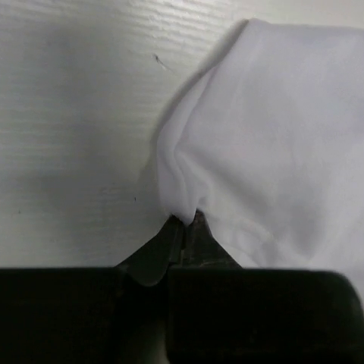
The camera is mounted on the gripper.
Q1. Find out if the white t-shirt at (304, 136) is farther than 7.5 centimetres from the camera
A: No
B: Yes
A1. B

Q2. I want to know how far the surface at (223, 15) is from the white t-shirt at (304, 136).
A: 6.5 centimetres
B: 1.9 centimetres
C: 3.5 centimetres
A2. A

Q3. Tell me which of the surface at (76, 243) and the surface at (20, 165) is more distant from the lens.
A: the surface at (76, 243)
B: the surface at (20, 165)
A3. A

